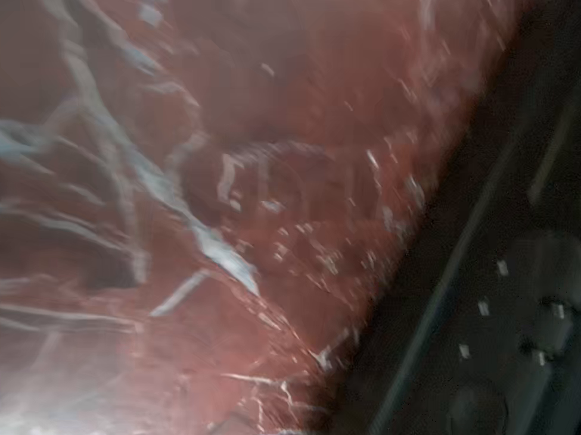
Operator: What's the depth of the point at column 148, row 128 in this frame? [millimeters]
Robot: The depth is 118 mm.
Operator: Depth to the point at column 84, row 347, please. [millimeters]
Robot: Roughly 115 mm from the viewpoint.
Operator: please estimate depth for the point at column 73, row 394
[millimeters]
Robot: Roughly 115 mm from the viewpoint.
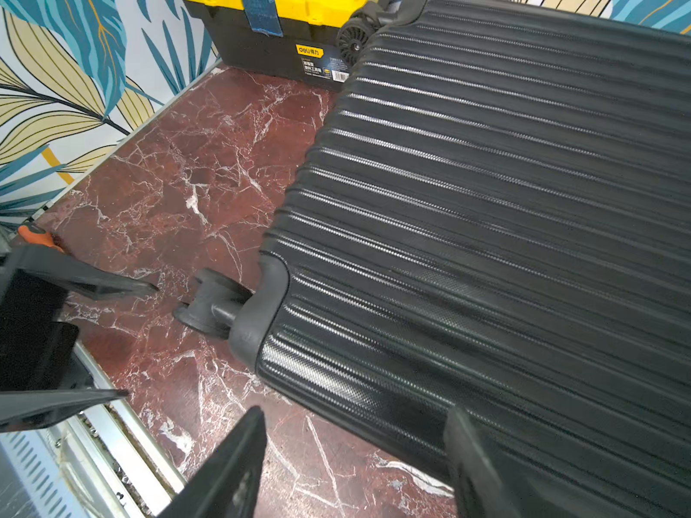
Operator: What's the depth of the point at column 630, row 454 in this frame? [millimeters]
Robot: The depth is 140 mm.
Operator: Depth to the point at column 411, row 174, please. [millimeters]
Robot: Roughly 217 mm from the viewpoint.
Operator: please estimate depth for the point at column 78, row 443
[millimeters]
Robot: Roughly 390 mm from the viewpoint.
